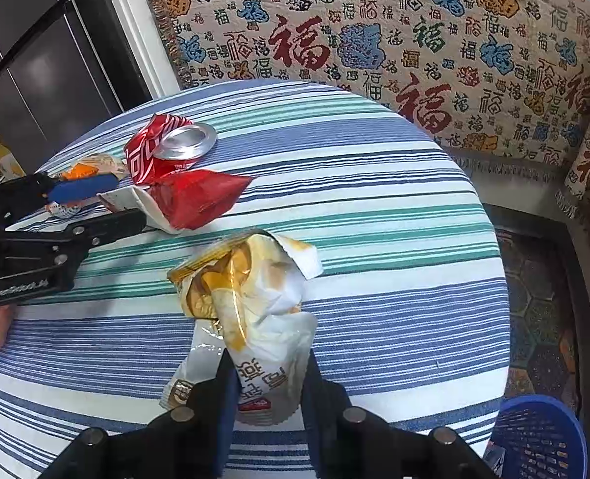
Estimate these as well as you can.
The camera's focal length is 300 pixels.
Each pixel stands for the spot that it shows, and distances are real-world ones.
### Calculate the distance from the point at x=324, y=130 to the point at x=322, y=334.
Somewhere around 205 mm.

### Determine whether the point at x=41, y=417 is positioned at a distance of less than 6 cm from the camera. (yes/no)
No

